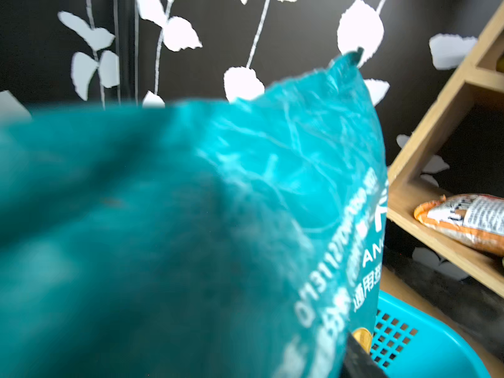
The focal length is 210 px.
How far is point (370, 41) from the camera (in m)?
0.388
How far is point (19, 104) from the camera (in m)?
0.367
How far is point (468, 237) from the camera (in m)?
0.233
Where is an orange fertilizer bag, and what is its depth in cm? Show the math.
Location: (497, 222)
Edges: (480, 249), (494, 196)
Apparent span = √((494 - 480)² + (249 - 196)²) = 55 px
Real span ≈ 5.7 cm
Distance from the camera = focal length × real span / apparent span = 210 × 5.7 / 55 = 21.8 cm
